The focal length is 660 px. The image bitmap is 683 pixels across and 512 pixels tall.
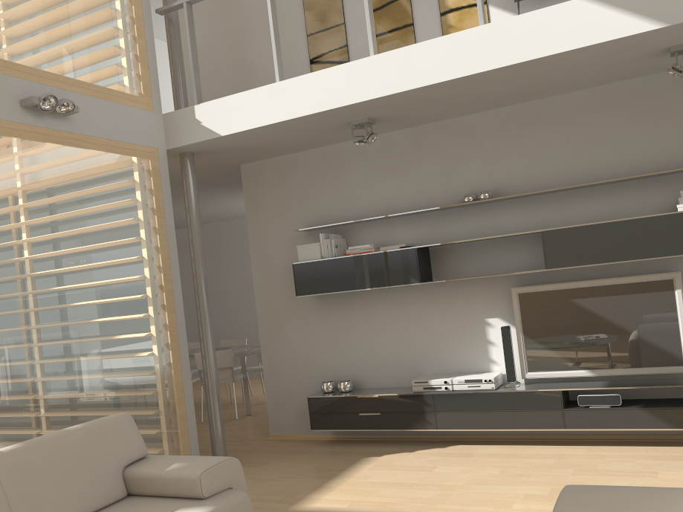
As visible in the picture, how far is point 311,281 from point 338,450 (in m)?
1.49

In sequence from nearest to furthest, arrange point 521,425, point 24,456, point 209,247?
point 24,456 → point 521,425 → point 209,247

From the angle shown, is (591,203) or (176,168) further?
(176,168)

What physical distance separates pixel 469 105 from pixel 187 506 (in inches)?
140

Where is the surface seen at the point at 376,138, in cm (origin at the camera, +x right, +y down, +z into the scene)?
(28, -94, 527)

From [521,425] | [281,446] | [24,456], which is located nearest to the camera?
[24,456]

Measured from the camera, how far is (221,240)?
1137cm

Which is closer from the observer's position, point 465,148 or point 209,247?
point 465,148

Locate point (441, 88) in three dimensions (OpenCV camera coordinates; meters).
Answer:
(0.69, -1.16, 4.57)

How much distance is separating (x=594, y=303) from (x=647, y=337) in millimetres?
439

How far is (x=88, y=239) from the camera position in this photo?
4697 millimetres

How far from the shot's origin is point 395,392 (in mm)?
5543

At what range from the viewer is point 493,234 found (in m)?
5.39

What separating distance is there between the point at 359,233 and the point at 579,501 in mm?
3860

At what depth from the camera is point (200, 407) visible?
8.75 metres

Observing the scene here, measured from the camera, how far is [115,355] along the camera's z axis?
4.78 meters

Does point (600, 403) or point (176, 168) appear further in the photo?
point (176, 168)

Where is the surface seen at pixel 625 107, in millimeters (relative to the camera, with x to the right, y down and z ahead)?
(2131, -1116, 4916)

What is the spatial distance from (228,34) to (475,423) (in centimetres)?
436

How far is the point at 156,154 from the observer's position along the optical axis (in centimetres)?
542

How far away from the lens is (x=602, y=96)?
16.4 ft

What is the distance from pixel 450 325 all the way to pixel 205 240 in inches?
270

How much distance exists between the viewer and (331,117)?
5066 millimetres
